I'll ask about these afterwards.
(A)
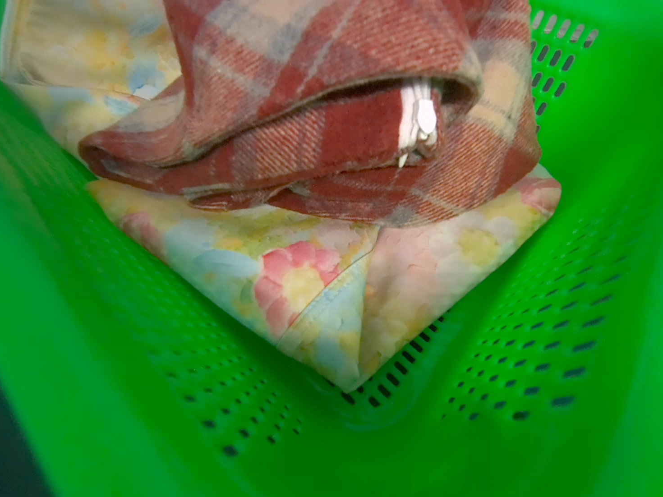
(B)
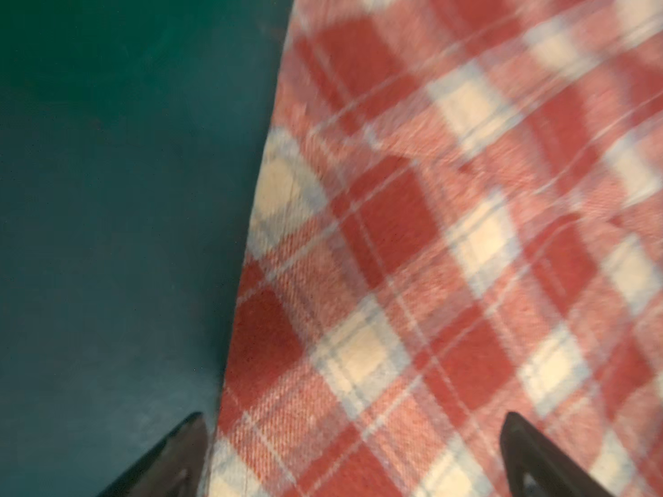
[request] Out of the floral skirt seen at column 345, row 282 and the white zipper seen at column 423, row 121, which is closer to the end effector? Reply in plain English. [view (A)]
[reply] That's the floral skirt.
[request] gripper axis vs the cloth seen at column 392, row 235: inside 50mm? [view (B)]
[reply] Yes
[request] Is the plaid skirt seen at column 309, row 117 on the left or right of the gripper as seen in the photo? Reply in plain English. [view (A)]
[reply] The answer is left.
